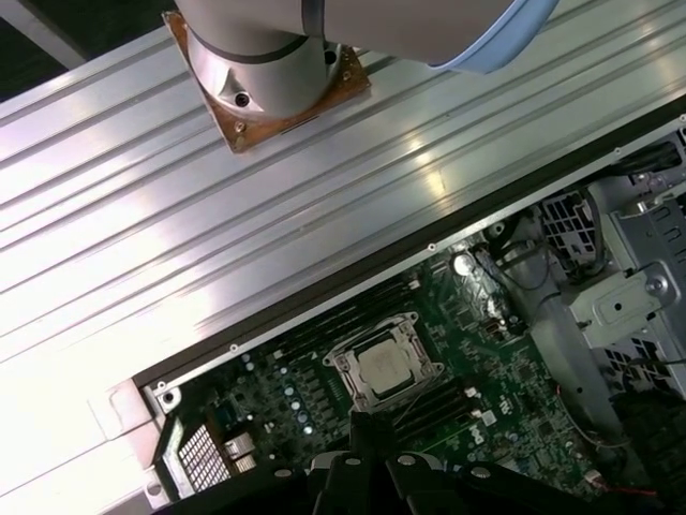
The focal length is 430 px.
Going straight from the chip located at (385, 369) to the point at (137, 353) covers 10.0 in.
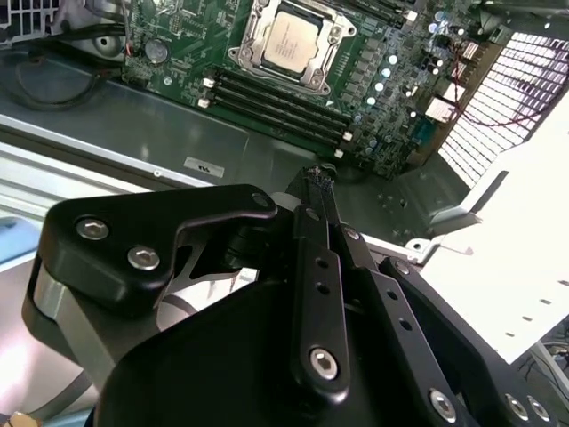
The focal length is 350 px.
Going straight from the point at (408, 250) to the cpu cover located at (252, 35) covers 9.0 in.
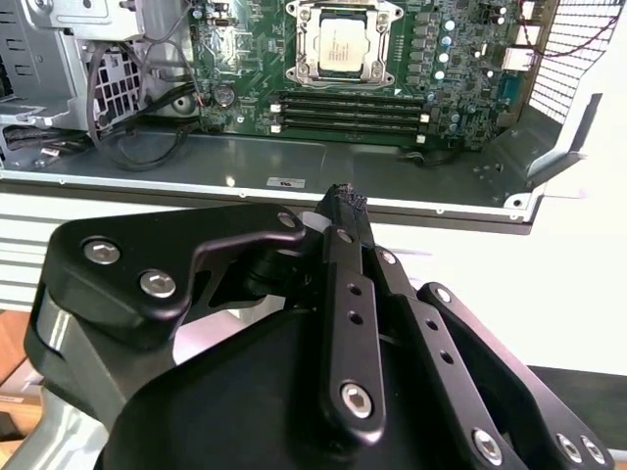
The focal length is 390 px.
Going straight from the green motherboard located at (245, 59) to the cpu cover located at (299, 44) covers 2.2 in.
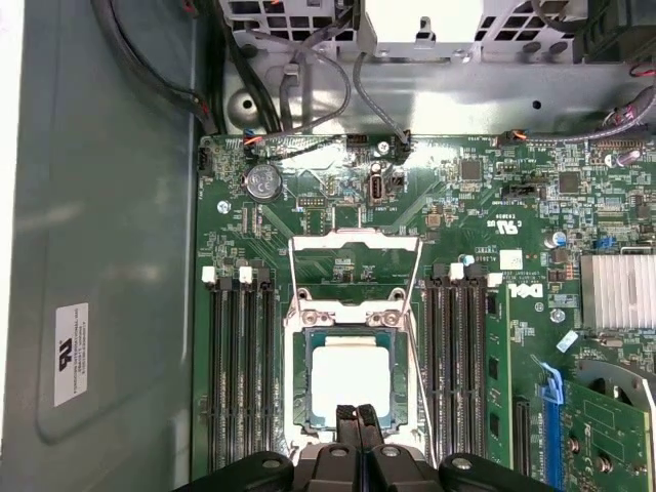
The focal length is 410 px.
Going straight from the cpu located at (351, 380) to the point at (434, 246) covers 3.6 in.
